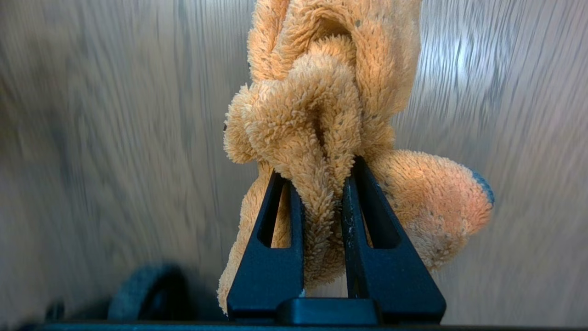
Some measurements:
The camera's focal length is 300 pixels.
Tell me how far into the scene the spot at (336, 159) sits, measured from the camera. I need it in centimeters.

9.8 centimeters

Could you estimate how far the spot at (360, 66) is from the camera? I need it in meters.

0.092 meters

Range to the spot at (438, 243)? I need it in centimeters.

11.0 centimeters

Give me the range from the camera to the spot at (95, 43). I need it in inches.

16.9 inches

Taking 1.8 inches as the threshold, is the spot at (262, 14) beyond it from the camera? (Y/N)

Y

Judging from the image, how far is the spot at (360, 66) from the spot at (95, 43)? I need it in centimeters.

48.6 centimeters

